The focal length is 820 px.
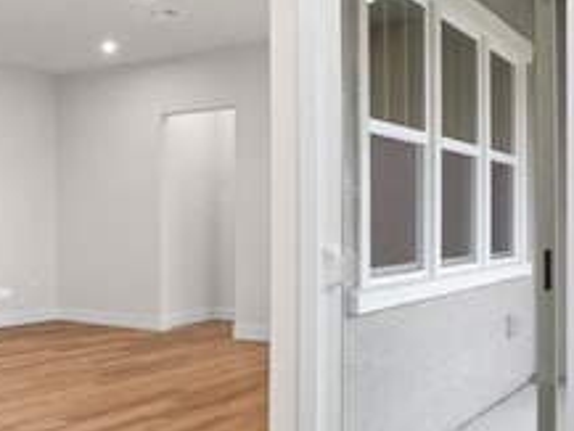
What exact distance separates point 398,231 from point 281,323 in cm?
68

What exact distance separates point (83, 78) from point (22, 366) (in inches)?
153

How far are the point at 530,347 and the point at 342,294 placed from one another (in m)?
0.63

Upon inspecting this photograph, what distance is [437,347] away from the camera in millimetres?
3828

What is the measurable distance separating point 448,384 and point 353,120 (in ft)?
4.61

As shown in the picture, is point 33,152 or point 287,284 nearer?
point 287,284

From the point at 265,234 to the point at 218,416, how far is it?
3.18m

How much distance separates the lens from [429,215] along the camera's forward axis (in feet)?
12.2

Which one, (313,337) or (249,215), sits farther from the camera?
(249,215)

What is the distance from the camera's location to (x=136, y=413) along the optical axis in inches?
183

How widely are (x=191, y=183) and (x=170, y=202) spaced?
586 millimetres

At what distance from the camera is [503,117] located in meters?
3.35

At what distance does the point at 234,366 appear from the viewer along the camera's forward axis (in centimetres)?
633

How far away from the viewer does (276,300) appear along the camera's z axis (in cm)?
314

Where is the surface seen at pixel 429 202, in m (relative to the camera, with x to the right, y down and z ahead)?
(0.58, -0.06, 3.73)

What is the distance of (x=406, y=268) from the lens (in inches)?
140

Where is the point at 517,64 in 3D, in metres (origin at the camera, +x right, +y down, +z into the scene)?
(0.77, -0.53, 3.09)

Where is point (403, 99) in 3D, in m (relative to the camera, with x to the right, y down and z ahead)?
(0.44, -0.47, 3.49)

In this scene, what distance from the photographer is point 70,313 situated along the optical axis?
346 inches

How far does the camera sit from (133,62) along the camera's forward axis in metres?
8.37
